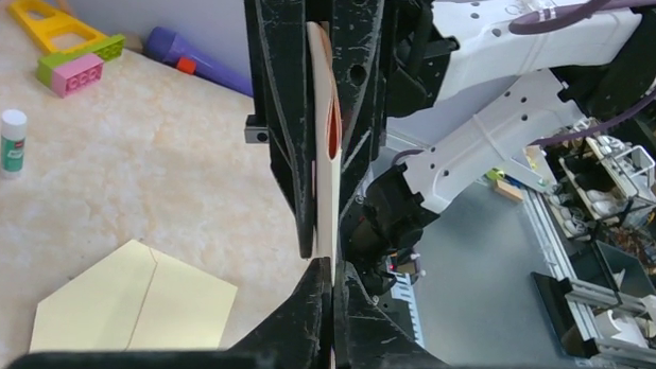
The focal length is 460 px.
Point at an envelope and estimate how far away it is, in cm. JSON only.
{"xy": [143, 303], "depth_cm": 46.6}
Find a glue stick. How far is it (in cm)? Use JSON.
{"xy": [13, 116], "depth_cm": 41.9}
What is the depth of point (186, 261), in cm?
51.9
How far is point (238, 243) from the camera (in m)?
0.571
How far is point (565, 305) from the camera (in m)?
0.858
